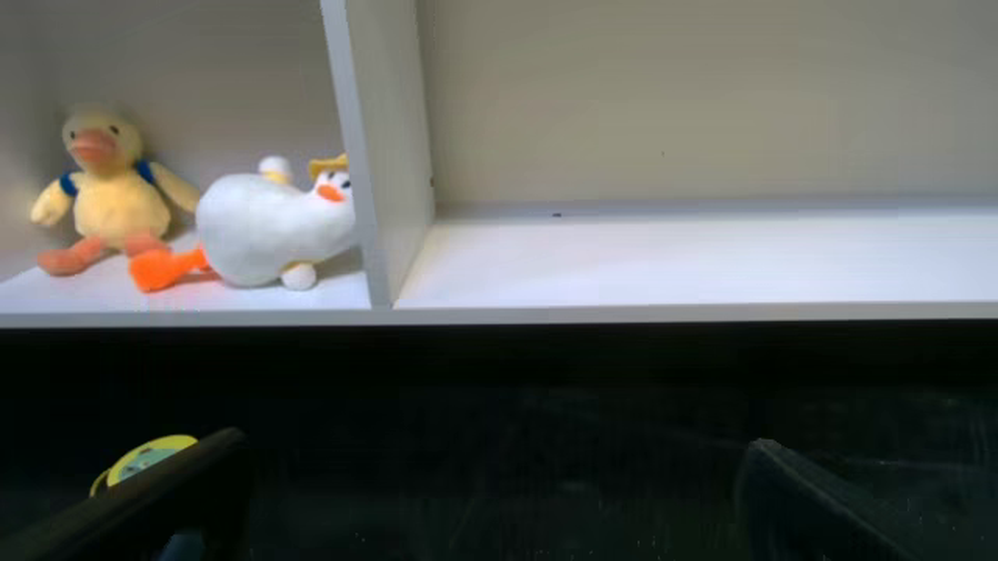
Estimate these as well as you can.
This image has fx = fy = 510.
<question>To slide the yellow plush duck at (122, 212) away from the centre of the photo, which side of it should you push on, left or right?</question>
<answer>right</answer>
<question>If the yellow plush duck at (122, 212) got shoved toward the white duck at (275, 228), would it move to the right from the camera's view?</question>
<answer>yes</answer>
<question>Does the white duck at (275, 228) appear somewhere other than right of the photo's centre?</question>
<answer>yes</answer>
